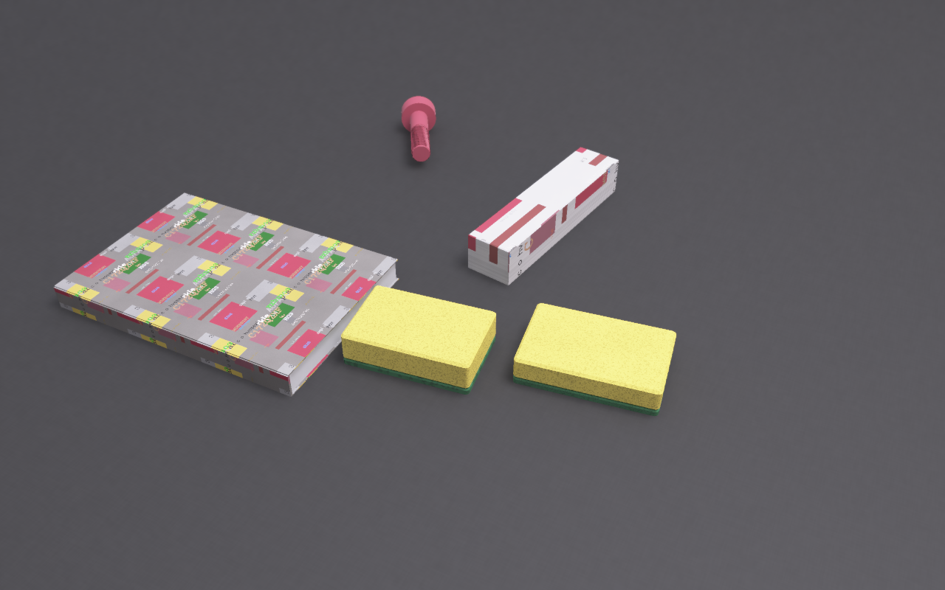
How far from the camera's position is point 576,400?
664 millimetres

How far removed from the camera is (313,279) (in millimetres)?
742

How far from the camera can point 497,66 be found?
112.5 cm

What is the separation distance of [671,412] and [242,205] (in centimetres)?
46.8

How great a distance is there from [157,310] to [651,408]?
398 mm

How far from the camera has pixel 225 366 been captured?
2.240 feet

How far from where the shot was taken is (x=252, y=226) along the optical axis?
0.802 metres

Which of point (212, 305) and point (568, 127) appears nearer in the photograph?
point (212, 305)

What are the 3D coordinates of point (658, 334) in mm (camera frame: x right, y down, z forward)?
(145, 31, 685)

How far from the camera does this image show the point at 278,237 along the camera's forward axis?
789 mm

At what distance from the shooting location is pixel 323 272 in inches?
29.50

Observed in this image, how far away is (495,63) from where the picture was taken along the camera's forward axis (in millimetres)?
1131

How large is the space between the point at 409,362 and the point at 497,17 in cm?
74.2

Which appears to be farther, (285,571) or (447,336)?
(447,336)

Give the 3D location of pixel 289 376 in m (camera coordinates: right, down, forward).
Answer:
(-0.137, 0.061, 0.658)

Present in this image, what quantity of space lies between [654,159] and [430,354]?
411mm

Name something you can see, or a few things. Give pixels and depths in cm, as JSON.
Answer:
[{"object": "book", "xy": [229, 290], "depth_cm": 73.0}, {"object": "sponge", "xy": [595, 358], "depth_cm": 66.3}]

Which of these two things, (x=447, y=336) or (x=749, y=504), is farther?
(x=447, y=336)
